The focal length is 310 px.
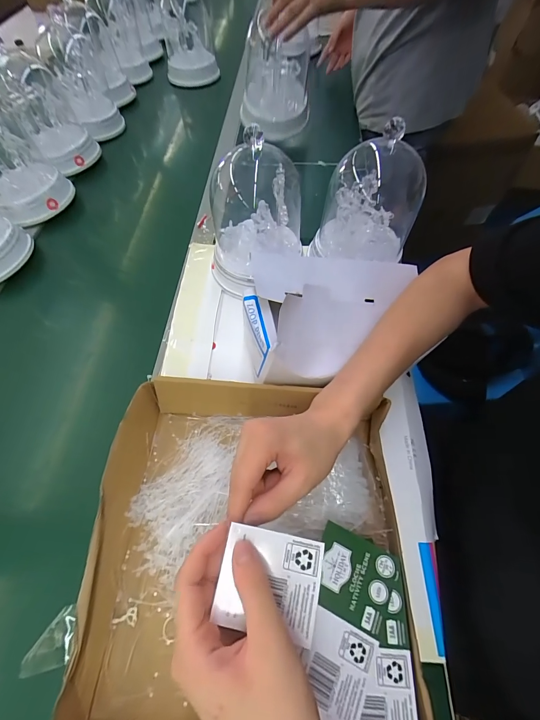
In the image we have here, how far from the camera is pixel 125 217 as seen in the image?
3.034 feet

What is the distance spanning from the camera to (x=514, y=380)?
27.09 inches

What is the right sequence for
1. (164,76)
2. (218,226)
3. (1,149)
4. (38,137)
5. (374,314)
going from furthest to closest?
1. (164,76)
2. (38,137)
3. (1,149)
4. (218,226)
5. (374,314)

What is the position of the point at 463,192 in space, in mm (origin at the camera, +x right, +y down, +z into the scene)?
(695, -603, 1131)

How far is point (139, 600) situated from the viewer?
298 mm

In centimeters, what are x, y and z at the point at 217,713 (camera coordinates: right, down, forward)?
(-2.8, 19.0, 16.9)

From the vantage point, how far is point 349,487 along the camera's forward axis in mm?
331

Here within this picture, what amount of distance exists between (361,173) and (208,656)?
20.17 inches

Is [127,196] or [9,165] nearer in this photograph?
[9,165]

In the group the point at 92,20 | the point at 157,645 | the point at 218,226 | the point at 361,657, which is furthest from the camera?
the point at 92,20

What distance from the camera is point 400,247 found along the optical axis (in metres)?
0.466

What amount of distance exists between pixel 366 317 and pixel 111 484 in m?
0.351

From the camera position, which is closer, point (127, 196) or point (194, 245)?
point (194, 245)

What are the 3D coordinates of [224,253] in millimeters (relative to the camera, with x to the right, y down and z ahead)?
(-70, -165, 486)

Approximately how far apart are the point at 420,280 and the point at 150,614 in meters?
0.441

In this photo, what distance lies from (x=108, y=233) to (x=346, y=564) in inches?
39.13

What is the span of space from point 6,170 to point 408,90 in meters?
0.827

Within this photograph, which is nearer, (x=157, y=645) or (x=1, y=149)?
(x=157, y=645)

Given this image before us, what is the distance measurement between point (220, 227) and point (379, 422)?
0.351m

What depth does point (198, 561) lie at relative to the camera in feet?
0.697

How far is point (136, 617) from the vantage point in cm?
29.0

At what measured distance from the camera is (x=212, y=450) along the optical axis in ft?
1.196

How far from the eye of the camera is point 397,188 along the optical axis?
1.291ft
